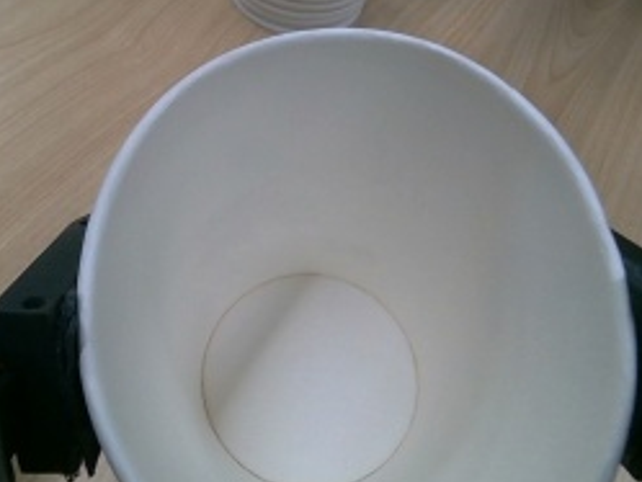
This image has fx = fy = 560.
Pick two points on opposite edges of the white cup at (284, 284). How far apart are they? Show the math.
Actual size ≈ 7.1 cm
Endpoints: (81, 284), (622, 284)
Size in the image = 622 - 81 = 541 px
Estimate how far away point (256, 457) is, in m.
0.118
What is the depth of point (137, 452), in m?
0.066
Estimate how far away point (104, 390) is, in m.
0.067
